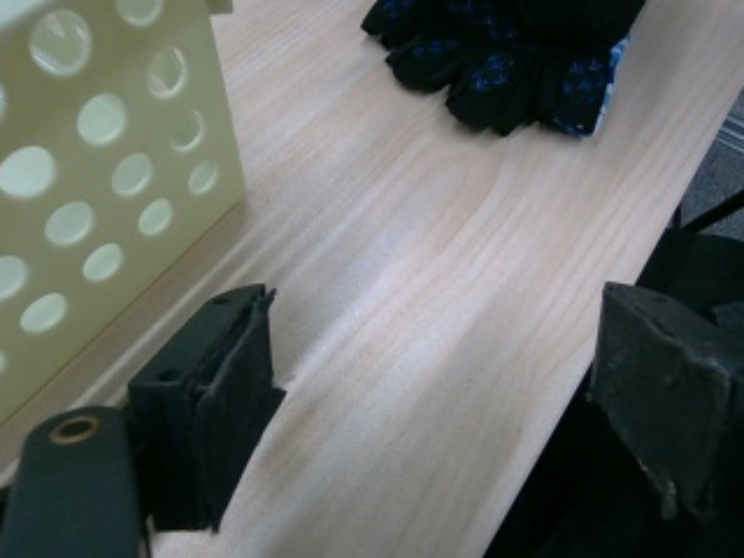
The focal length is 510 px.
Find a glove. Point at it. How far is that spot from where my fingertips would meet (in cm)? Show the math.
Where the fingertips would meet: pixel (440, 307), depth ≈ 11.2 cm
Glove: pixel (524, 54), depth ≈ 17.1 cm
Forward = object depth − fingertip depth = 17.1 − 11.2 = 5.9 cm
Right of the fingertips ≈ 3.4 cm
Down from the fingertips ≈ -8.3 cm
Distance = √(forward² + right² + down²) = √(5.9² + 3.4² + (-8.3)²) = 10.7 cm
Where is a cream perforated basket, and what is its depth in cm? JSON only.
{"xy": [70, 168], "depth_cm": 8.8}
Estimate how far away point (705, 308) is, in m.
0.25
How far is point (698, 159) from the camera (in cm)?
16.8
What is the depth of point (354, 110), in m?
0.17
